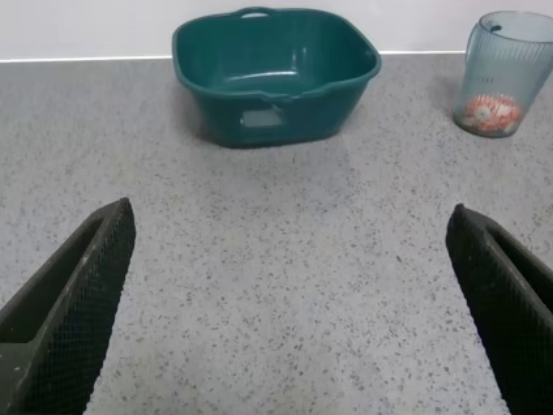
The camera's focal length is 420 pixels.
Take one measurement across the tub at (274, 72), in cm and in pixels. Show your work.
Actual span ≈ 19.8 cm
Edge pixels: (183, 84), (381, 65)
Span in pixels = √((381 − 183)² + (84 − 65)²) = 199 px
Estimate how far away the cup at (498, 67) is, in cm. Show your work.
Actual span ≈ 8.2 cm
Edge pixels: (465, 49), (539, 89)
Span in pixels = √((539 − 465)² + (89 − 49)²) = 84 px
Depth = focal length × actual span ÷ span in pixels = 420 × 8.2 ÷ 84 = 41.0 cm
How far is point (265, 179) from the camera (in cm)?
42.0
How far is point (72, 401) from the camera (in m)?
0.08
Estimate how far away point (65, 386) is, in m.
0.08
